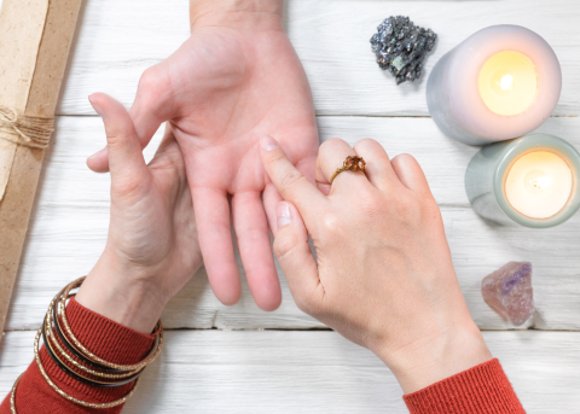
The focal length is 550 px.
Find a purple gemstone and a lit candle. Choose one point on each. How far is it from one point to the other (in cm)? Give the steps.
Purple gemstone: pixel (510, 292), depth ≈ 37.2 cm
Lit candle: pixel (494, 86), depth ≈ 34.9 cm
Gap across the image ≈ 13.7 cm
Depth gap = 37.2 - 34.9 = 2.3 cm
Total distance = sqrt(gap across the image^2 + depth gap^2) = sqrt(13.7^2 + 2.3^2) = 13.9 cm
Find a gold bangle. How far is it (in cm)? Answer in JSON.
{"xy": [73, 398], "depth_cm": 34.0}
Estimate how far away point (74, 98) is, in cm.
39.4
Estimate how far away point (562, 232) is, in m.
0.394
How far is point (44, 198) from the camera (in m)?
0.392
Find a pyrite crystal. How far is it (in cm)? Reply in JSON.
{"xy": [402, 47], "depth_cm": 38.3}
